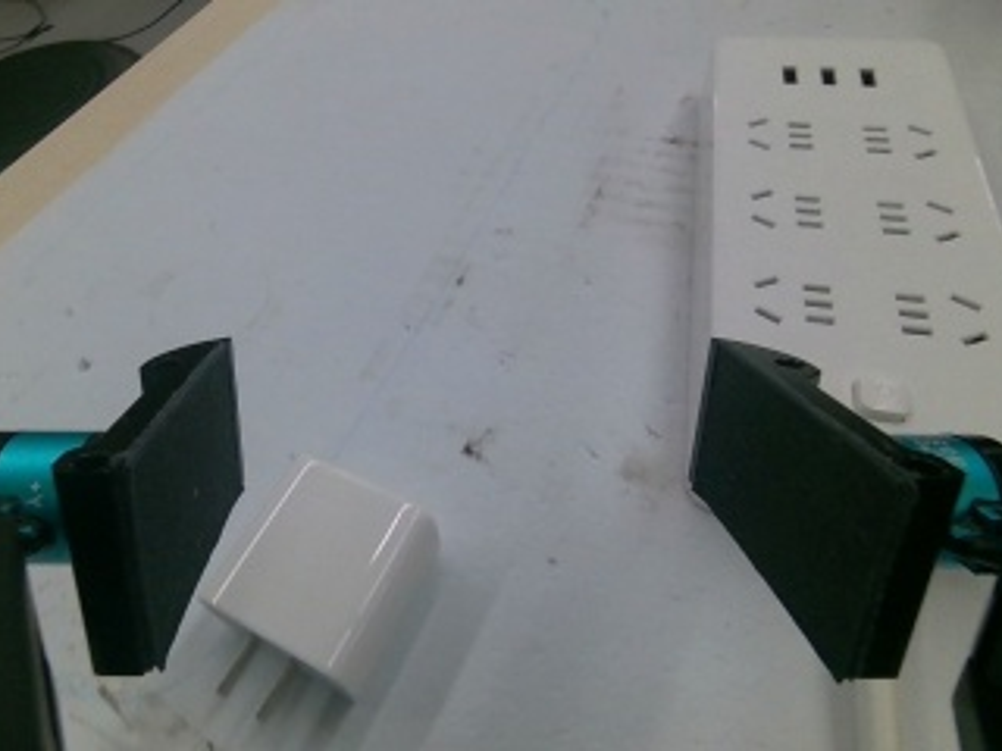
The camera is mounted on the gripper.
Question: In a copy of this image mirrored left-to-right, is the white power strip to the right or left of the white plug adapter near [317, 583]?
Answer: left

Question: If the arm picks up objects in order from the left of the image to the right, which does it grab first, the white power strip or the white plug adapter?
Answer: the white plug adapter

